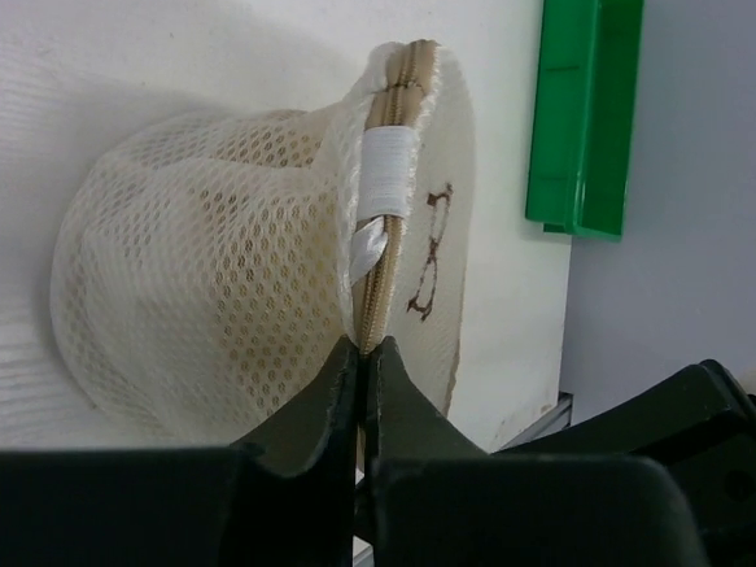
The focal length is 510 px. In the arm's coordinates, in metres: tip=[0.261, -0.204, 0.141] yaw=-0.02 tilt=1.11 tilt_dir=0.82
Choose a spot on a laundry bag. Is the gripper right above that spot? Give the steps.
Laundry bag: pixel (230, 243)
Going straight down, the gripper lands at: (143, 292)
Error right in the picture ≈ -0.023 m (measured parallel to the ground, though from here the point appears right of the landing spot)
Error up in the picture ≈ 0.029 m
Picture right, in the arm's axes = (cos(yaw), sin(yaw)) = (cos(-0.02), sin(-0.02)) = (1.000, -0.020)
Picture up, in the arm's axes = (-sin(yaw), cos(yaw)) = (0.020, 1.000)
Move = error right · picture right + error up · picture up = -0.023 · (1.000, -0.020) + 0.029 · (0.020, 1.000) = (-0.022, 0.029) m
Target = tip + move = (0.261, -0.204) + (-0.022, 0.029) = (0.239, -0.175) m
Distance to move = √((-0.022)² + 0.029²) = 0.036 m
Lined up (within 0.02 m)? 0.036 ≥ 0.02, so no
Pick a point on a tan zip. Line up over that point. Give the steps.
Tan zip: pixel (397, 107)
Going straight down, the gripper lands at: (143, 292)
Error right in the picture ≈ 0.000 m
Error up in the picture ≈ 0.066 m
Picture right, in the arm's axes = (cos(yaw), sin(yaw)) = (cos(-0.02), sin(-0.02)) = (1.000, -0.020)
Picture up, in the arm's axes = (-sin(yaw), cos(yaw)) = (0.020, 1.000)
Move = error right · picture right + error up · picture up = 0.000 · (1.000, -0.020) + 0.066 · (0.020, 1.000) = (0.001, 0.066) m
Target = tip + move = (0.261, -0.204) + (0.001, 0.066) = (0.262, -0.138) m
Distance to move = √(0.001² + 0.066²) = 0.066 m
Lined up to begin with (within 0.02 m)? 0.066 ≥ 0.02, so no
